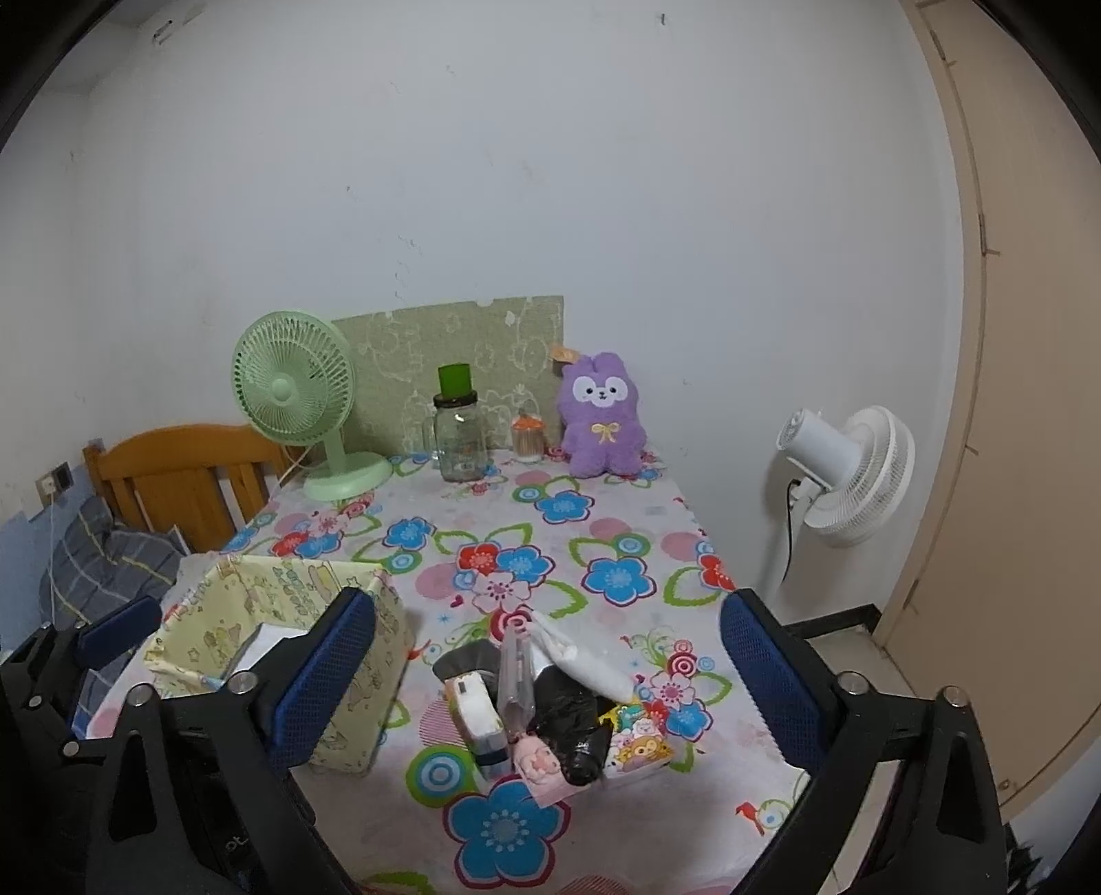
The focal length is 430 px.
Tapping the white fan on its right side as the camera sees it: will that move the white fan away from the purple plush rabbit?

no

Would you be wrong to say the white fan is in neither the centre nor the left of the picture?

no

